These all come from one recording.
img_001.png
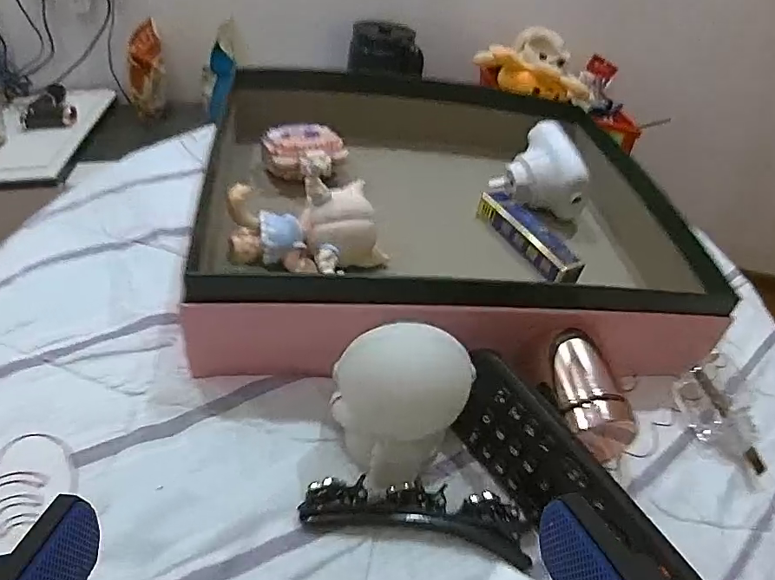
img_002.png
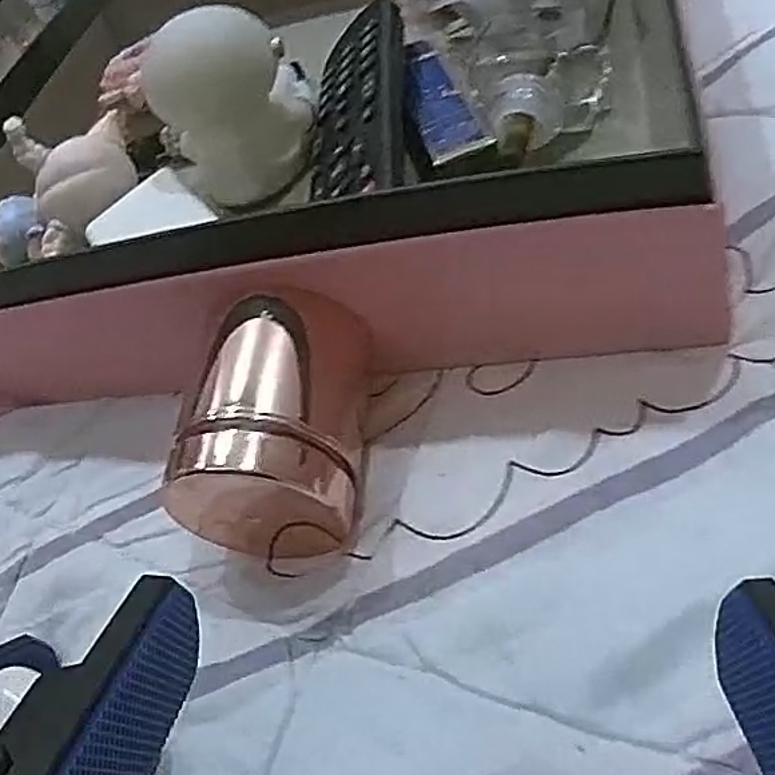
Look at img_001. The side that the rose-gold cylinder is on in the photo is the right.
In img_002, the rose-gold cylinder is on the left.
